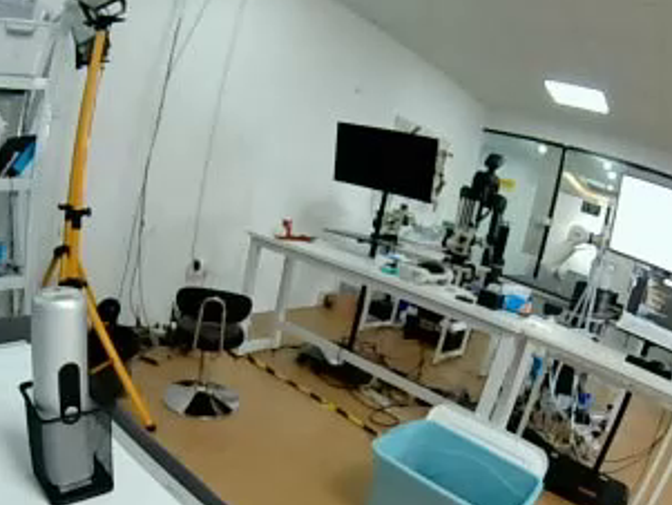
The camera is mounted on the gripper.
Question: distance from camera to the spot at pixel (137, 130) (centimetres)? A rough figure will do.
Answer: Approx. 251 centimetres.

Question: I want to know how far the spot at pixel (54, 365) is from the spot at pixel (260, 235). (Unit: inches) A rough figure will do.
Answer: Approx. 89 inches.

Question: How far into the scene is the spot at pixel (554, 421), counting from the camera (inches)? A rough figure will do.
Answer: Approx. 99 inches.

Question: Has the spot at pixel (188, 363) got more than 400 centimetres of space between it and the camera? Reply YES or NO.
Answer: NO.

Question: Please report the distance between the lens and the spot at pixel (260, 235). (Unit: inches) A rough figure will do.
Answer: Approx. 101 inches.

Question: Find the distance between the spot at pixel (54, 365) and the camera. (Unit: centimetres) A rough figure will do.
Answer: Approx. 32 centimetres.

